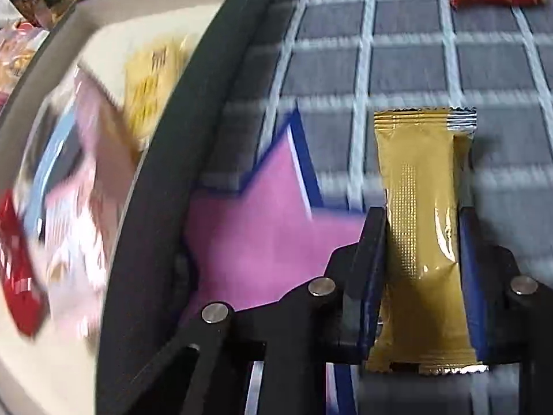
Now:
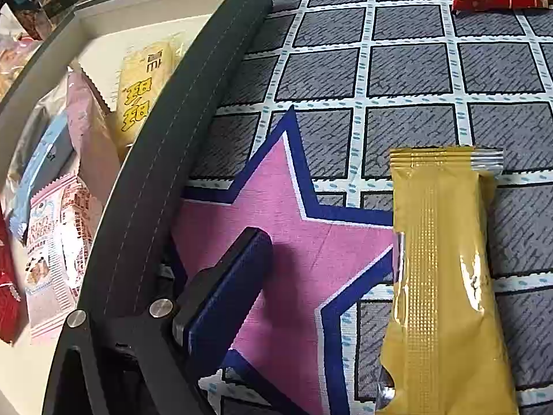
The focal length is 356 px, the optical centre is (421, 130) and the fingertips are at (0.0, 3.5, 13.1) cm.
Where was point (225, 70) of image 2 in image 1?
[229, 64]
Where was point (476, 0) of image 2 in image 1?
out of view
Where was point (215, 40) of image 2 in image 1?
[220, 40]
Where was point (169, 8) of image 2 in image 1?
[171, 1]
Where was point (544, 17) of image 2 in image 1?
[541, 12]
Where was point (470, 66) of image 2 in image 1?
[466, 64]
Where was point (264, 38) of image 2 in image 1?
[267, 30]
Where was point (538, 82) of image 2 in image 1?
[532, 82]
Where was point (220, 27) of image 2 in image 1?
[224, 26]
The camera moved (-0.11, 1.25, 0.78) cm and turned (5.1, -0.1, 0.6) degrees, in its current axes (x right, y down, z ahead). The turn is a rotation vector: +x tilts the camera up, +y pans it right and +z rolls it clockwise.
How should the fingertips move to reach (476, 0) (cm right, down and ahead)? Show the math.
Match in image 1: out of view, so can't triangulate
Depth by eye ≈ 18.4 cm
Right of the camera ≈ 3.0 cm
Down from the camera ≈ -7.1 cm
Offset = (right, down, depth) - fingertips = (3.0, -7.1, 18.4) - (0.0, 3.5, 13.1) = (3.0, -10.6, 5.3) cm
Would closing now pinch that exact spot? no
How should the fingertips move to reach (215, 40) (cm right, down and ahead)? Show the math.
Match in image 1: (220, 40)
Lens distortion: large, but it mostly cancels out here
Without the rotation = (220, 40) rotated by (-5.1, 0.1, -0.6) degrees = (224, 75)
Parallax in y = 75 - 40 = 35 px
Pixels from centre = 75 - 130 = -55 px
Depth = (focal length × move down - pixels from centre × move ahead) / parallax = (356 × 1.25 - (-55) × 0.78) / 35 = (445 - (-42.9)) / 35 = 487.9 / 35 = 13.9 cm
Right of the camera ≈ -9.4 cm
Down from the camera ≈ -4.1 cm
Offset = (right, down, depth) - fingertips = (-9.4, -4.1, 13.9) - (0.0, 3.5, 13.1) = (-9.4, -7.6, 0.8) cm
Would closing now pinch that exact spot? no
